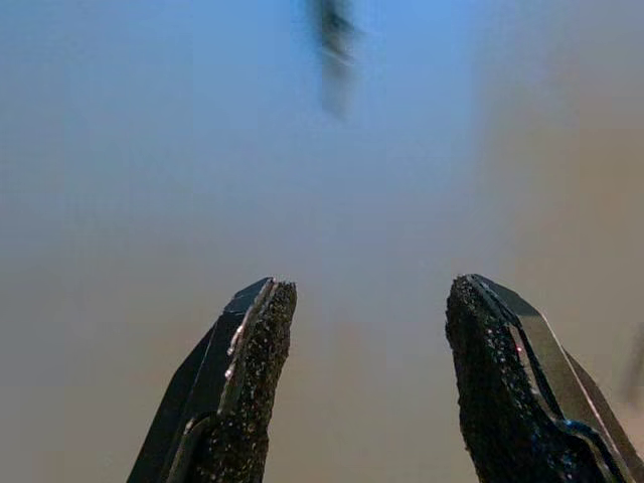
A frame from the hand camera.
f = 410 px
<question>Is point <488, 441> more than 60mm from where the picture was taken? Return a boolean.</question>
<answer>True</answer>
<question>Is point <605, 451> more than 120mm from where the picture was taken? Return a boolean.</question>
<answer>False</answer>
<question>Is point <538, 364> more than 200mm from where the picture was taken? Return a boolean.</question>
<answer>False</answer>
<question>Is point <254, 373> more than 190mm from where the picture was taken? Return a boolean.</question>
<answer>False</answer>
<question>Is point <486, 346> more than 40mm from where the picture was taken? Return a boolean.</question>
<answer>True</answer>
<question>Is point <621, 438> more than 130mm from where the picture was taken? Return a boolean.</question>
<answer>False</answer>
